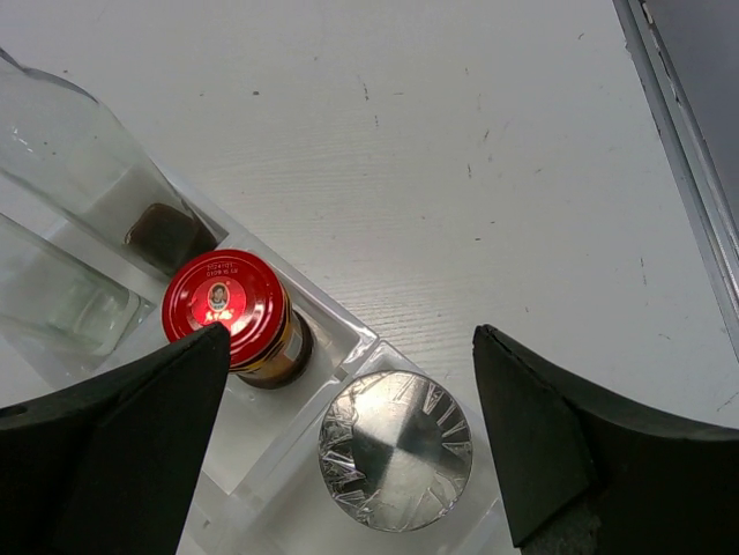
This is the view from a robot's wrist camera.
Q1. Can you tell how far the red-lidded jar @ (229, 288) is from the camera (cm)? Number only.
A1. 24.2

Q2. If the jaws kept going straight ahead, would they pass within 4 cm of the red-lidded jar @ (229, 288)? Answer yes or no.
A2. no

